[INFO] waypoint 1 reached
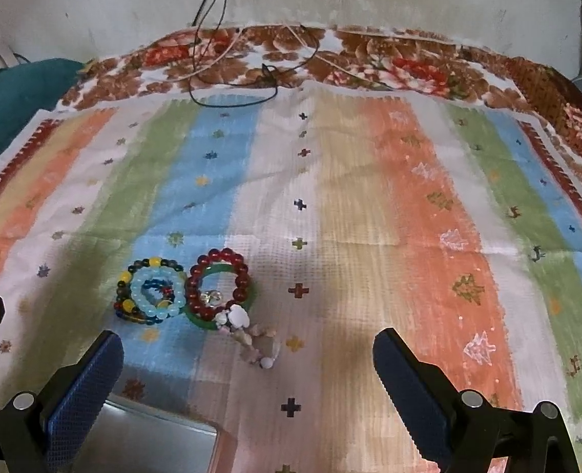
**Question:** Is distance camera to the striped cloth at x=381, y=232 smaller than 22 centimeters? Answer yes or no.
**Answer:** no

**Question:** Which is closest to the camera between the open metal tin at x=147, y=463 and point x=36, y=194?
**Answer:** The closer one is the open metal tin at x=147, y=463.

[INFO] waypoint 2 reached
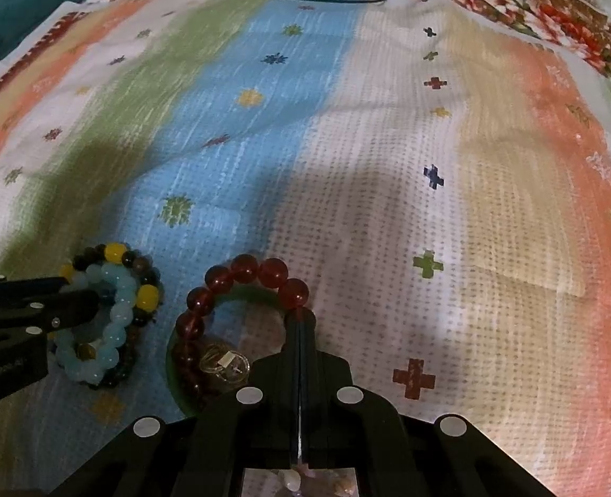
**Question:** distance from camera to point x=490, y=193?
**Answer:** Somewhere near 18.1 centimeters.

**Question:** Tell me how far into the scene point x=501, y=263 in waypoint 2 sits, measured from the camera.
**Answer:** 15.8 centimeters.

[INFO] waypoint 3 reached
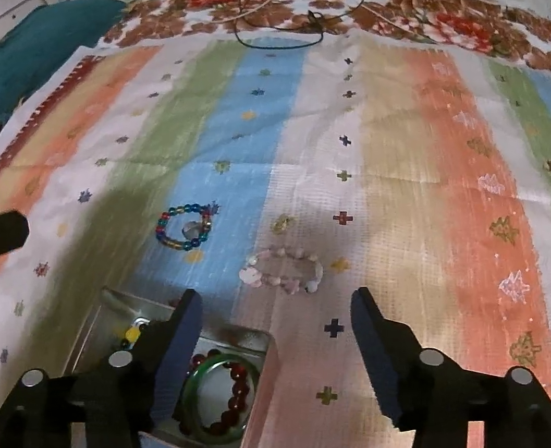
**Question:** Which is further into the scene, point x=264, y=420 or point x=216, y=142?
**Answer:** Point x=216, y=142 is more distant.

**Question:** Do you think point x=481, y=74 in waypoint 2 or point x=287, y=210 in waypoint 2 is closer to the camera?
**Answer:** Point x=287, y=210 in waypoint 2 is closer.

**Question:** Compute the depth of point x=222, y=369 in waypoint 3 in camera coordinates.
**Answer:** Roughly 23.9 centimeters.

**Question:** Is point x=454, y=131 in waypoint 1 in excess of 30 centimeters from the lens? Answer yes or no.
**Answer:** yes

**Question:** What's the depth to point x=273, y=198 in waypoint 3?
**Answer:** The depth is 34.0 centimeters.

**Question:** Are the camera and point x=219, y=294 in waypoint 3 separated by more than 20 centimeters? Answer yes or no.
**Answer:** yes

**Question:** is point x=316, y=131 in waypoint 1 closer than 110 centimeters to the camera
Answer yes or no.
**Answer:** yes

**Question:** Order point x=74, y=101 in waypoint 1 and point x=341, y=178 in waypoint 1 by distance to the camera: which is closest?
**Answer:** The closer one is point x=341, y=178 in waypoint 1.

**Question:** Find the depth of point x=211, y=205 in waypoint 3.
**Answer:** That's 34.7 centimeters.

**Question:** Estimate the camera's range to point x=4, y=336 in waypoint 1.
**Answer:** 24.4 centimeters from the camera.

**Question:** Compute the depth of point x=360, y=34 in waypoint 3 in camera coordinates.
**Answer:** About 56.1 centimeters.

